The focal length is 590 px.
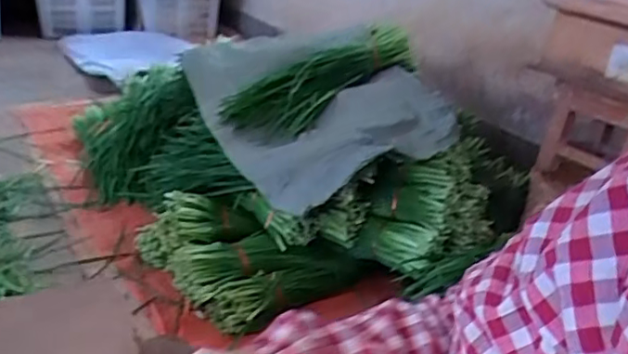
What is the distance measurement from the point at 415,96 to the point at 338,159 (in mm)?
308

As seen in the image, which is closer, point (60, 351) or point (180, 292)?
point (60, 351)

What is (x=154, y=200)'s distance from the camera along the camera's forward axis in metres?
1.339

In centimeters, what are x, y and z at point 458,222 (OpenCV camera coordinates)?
(30.5, 9.6, 124.4)

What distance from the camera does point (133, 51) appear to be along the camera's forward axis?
2240 millimetres

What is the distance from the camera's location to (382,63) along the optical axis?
143.8 cm

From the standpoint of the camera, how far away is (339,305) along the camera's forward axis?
1.180 m

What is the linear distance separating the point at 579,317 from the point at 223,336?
0.906 metres

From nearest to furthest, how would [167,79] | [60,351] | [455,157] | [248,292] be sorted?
[60,351]
[248,292]
[455,157]
[167,79]

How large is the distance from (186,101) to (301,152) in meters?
0.397

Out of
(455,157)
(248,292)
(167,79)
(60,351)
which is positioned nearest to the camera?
(60,351)

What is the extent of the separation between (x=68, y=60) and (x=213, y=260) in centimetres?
161.2

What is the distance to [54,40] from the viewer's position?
235.8cm

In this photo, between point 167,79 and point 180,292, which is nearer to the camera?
point 180,292

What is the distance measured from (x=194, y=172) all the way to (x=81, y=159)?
1.626ft

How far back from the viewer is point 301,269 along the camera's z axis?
3.838 ft

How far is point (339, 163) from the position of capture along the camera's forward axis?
113.9cm

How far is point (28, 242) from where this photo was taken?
1259mm

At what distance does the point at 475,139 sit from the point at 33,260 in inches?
43.64

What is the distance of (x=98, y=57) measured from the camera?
242.9 centimetres

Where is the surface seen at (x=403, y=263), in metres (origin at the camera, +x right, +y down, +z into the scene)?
(0.172, 0.165, 1.129)

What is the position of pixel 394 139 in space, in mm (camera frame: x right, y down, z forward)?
(166, -76, 1217)
